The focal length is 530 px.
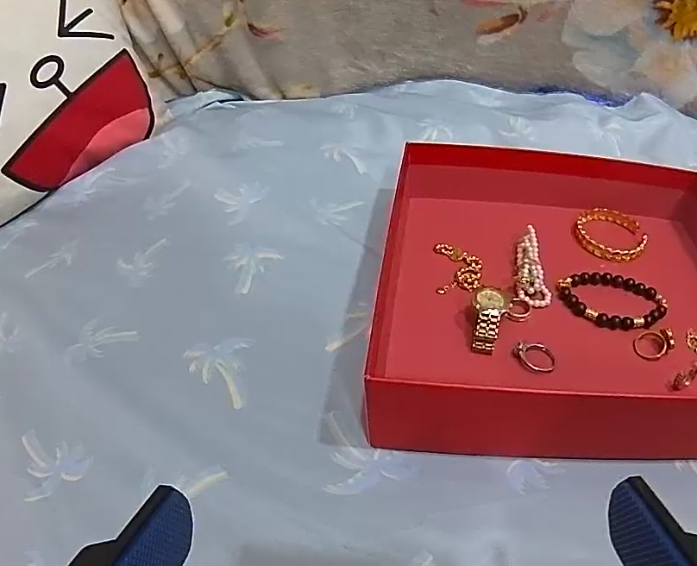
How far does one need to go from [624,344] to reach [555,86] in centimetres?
36.6

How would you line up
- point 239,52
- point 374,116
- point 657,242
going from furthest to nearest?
point 239,52 > point 374,116 > point 657,242

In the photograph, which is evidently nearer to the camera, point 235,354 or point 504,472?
point 504,472

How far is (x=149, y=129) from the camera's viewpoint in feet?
1.74

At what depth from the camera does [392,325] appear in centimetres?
30.3

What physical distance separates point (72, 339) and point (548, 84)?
52.3 centimetres

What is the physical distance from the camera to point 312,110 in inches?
21.06

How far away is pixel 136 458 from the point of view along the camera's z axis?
23.9cm

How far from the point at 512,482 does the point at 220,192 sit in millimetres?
326

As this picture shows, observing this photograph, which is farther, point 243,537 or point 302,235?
point 302,235

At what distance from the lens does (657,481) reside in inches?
8.22

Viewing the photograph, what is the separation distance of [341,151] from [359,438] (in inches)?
11.62

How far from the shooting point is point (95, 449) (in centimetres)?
24.3

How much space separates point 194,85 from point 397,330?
47.0 centimetres

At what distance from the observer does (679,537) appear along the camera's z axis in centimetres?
7.3

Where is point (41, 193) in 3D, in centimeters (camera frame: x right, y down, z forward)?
(-30.7, -9.4, 46.3)

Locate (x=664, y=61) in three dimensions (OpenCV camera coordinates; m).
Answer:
(0.334, -0.250, 0.467)

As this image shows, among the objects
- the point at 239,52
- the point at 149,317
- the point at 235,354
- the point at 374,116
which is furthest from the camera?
the point at 239,52

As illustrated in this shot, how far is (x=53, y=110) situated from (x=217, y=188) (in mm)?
199

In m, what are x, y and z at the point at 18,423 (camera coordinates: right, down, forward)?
(-0.192, 0.075, 0.256)

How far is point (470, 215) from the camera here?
39.1 cm

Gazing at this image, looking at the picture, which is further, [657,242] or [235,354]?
[657,242]

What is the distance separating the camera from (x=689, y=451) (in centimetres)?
20.8
